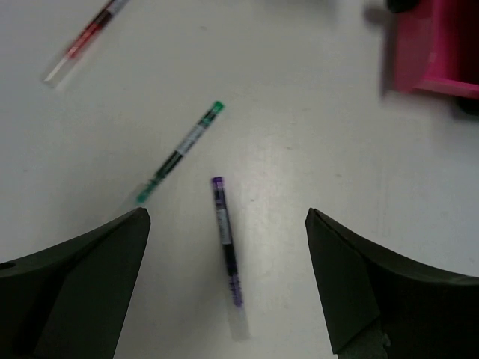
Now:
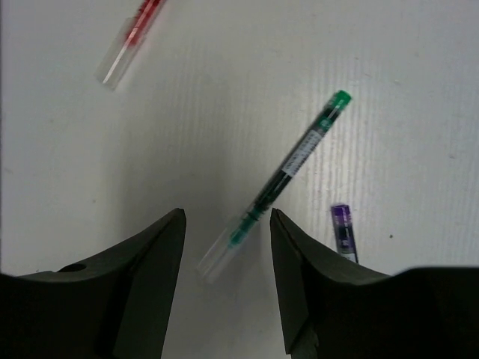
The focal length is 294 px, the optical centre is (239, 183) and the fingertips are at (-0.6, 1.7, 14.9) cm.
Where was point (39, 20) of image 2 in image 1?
out of view
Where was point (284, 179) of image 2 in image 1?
[178, 157]
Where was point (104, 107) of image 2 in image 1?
[43, 99]
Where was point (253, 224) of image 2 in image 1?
[155, 188]
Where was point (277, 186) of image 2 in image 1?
[172, 162]
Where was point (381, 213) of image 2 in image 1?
[244, 183]
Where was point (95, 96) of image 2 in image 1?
[36, 90]
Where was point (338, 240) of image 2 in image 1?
[214, 200]
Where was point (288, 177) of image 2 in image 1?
[180, 155]
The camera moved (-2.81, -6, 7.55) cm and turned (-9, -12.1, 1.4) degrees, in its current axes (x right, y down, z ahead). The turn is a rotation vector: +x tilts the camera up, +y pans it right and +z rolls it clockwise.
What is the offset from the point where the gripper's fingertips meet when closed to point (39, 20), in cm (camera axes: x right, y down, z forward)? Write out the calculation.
In image 1: out of view, so can't triangulate
Depth ~ 18.8 cm
Right of the camera ~ -13.0 cm
Down from the camera ~ -10.6 cm
From the fingertips = (right, down, depth) - fingertips = (-13.0, -10.6, 18.8) - (-0.6, 1.7, 14.9) = (-12.4, -12.3, 3.9) cm
Between the fingers? no
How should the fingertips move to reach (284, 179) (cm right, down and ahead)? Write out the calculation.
In image 1: (178, 157)
Lens distortion: small
Corrected for the turn = (178, 157) rotated by (9, 12.1, -1.4) degrees = (239, 111)
Disparity in y = 111 - 179 = -68 px
Pixels from centre = 111 - 183 = -72 px
Depth = (focal length * move down - pixels from centre * move ahead) / disparity = (294 * (-6) - (-72) * 7.55) / (-68) = (-1764 - (-543.6)) / (-68) = -1220.4 / (-68) = 17.9 cm
Right of the camera = (x - centre x) * depth / focal length = (284 - 239) * 17.9 / 294 = 2.7 cm
Down from the camera = (y - centre y) * depth / focal length = (179 - 183) * 17.9 / 294 = -0.2 cm
From the fingertips = (right, down, depth) - fingertips = (2.7, -0.2, 17.9) - (-0.6, 1.7, 14.9) = (3.3, -1.9, 3.0) cm
Between the fingers? no
